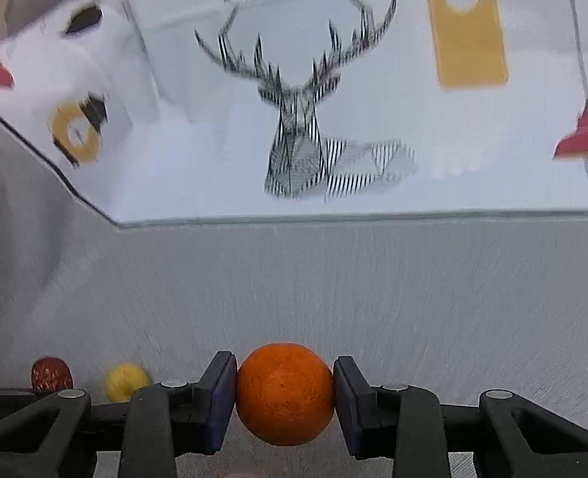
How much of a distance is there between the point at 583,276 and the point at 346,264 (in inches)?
6.10

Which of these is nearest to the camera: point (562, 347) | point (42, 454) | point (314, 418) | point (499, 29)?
point (42, 454)

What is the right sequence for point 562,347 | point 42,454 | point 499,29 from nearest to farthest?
point 42,454, point 562,347, point 499,29

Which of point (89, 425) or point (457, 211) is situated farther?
point (457, 211)

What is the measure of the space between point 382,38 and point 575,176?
19.9 centimetres

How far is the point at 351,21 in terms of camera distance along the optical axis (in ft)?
1.278

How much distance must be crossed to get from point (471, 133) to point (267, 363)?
11.42 inches

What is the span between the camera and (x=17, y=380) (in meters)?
0.292

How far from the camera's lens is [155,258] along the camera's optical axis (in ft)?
1.183

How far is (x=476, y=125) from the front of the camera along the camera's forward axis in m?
0.353

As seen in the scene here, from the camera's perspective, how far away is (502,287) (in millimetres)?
261

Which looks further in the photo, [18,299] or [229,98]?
[229,98]

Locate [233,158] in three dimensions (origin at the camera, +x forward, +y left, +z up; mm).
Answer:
(424, 55, 73)

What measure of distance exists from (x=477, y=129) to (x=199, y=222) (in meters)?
0.239

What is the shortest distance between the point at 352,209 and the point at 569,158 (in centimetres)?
17.6

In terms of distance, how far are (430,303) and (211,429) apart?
200 millimetres

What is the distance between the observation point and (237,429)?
237 millimetres

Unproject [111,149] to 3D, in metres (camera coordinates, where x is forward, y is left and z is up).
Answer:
(0.426, 0.176, 0.087)

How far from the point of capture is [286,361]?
13.7cm

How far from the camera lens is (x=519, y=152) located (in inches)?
13.11

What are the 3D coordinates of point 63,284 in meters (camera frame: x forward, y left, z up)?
(0.355, 0.190, -0.036)

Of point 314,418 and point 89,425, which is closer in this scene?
point 89,425

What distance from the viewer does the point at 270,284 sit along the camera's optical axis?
1.024 ft
